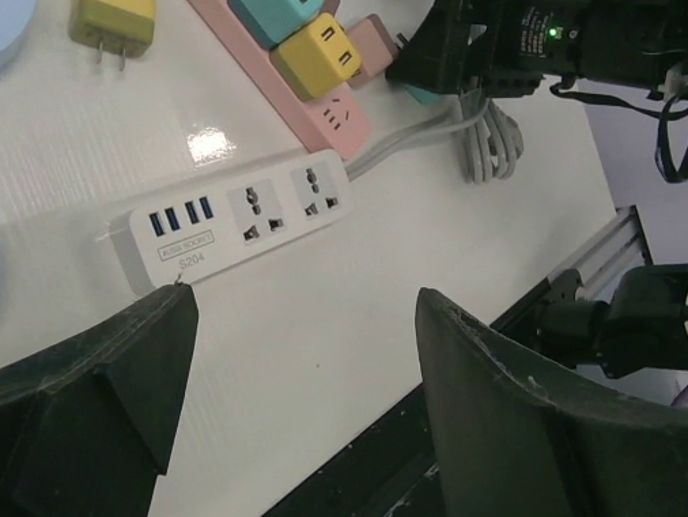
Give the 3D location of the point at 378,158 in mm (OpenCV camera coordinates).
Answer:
(27, -80, 423)

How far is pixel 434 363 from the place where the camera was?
0.406ft

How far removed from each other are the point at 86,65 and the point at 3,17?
5.4 centimetres

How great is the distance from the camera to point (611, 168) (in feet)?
2.43

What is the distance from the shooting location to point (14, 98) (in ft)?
0.87

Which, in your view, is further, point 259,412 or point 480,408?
point 259,412

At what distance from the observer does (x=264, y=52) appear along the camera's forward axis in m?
0.34

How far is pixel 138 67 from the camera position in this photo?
0.31m

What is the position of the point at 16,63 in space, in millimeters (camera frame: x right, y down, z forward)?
(-173, -103, 267)

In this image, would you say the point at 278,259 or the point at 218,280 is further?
the point at 278,259

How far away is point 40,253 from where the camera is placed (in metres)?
0.27

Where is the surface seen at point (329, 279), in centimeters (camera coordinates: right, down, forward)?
(-1.1, 1.5, 39.1)

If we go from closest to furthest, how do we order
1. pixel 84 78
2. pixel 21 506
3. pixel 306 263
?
pixel 21 506 → pixel 84 78 → pixel 306 263

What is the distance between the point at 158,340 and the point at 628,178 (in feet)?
2.51

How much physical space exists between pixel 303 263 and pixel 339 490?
161 millimetres

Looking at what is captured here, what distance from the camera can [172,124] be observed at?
32.2cm

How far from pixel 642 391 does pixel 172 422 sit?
2.319 ft

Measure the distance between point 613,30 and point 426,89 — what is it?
0.442 feet

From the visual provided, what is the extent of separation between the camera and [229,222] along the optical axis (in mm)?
308

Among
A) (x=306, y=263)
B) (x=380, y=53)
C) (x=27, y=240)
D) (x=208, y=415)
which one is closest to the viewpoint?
(x=27, y=240)

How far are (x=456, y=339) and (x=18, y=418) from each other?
7.4cm

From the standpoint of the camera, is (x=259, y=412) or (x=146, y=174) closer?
(x=146, y=174)

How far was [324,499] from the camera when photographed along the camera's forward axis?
36.8 cm
